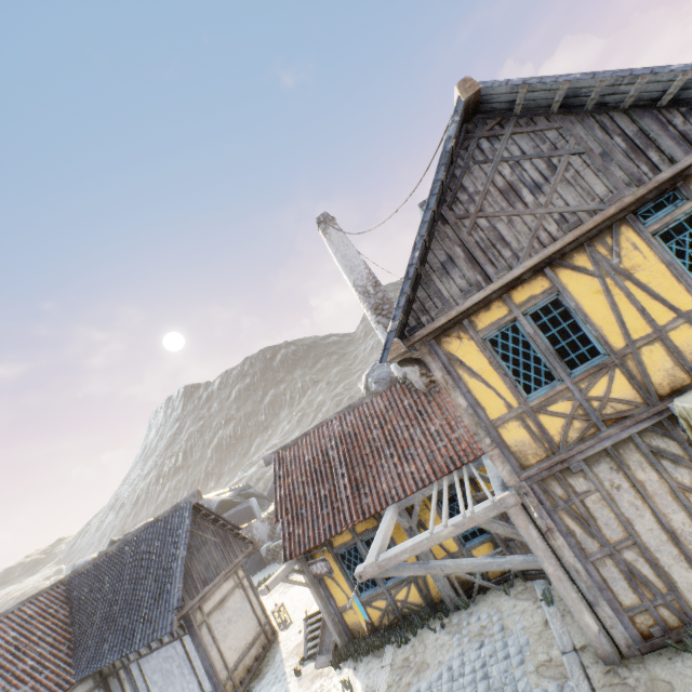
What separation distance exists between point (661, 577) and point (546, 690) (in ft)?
8.57

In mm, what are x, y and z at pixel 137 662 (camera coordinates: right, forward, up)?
(-6739, 11203, -10240)

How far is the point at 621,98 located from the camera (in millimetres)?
5340

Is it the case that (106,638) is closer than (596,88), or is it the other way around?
(596,88)

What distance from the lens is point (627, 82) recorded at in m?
5.04

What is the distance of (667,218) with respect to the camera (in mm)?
5453

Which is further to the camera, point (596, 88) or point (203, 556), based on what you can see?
point (203, 556)

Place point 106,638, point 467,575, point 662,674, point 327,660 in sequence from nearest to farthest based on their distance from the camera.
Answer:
1. point 662,674
2. point 467,575
3. point 327,660
4. point 106,638

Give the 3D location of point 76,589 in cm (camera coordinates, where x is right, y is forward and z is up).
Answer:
(-1052, 1349, -951)

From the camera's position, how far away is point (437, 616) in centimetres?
868

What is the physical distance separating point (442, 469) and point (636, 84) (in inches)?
320

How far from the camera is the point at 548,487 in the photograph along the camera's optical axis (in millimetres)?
5797

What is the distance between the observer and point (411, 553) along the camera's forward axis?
6.34m

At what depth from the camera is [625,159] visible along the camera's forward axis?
215 inches

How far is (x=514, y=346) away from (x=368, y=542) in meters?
6.95

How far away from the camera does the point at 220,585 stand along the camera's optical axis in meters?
12.3

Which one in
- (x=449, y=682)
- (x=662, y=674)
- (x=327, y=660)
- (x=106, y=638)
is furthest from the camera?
(x=106, y=638)

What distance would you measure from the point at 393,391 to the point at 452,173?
7064 millimetres

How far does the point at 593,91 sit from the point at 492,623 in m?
10.3

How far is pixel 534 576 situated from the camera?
8.05m

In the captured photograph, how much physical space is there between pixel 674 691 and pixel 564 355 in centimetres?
472

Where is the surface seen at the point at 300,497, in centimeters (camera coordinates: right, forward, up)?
(-145, 1092, -480)
